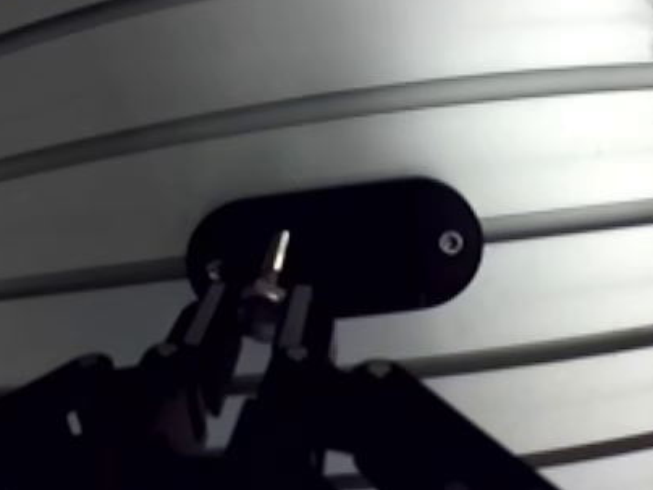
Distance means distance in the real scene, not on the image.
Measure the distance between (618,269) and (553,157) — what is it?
49 millimetres

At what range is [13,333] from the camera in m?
0.246

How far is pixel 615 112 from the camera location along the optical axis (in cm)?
19.7

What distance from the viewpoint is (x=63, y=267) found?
0.766 ft

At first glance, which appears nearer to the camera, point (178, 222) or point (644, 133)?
point (644, 133)

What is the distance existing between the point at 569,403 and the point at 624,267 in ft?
0.192

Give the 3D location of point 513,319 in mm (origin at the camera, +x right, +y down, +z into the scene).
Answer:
(68, 27, 220)

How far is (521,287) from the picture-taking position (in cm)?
21.6

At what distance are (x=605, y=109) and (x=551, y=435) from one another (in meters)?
0.130

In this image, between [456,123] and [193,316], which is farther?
[456,123]

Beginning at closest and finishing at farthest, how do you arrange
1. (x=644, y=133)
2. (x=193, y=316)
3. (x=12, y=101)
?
(x=193, y=316) → (x=644, y=133) → (x=12, y=101)

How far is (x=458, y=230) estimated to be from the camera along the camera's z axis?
0.664 feet

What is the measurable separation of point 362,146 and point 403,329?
6.8 cm

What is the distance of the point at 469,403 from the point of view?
23.0cm

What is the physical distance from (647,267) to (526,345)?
5.6 cm

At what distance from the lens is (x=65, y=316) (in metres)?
0.240

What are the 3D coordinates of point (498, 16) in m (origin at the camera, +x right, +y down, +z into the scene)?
(0.057, -0.077, 0.194)

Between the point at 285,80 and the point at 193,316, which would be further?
the point at 285,80

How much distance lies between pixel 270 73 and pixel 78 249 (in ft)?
0.335

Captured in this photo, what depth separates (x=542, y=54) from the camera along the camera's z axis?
19.5cm

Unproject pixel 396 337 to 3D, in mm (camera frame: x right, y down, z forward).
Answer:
(26, 34, 226)

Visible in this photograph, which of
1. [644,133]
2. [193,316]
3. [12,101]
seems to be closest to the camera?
[193,316]

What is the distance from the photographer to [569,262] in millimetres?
212
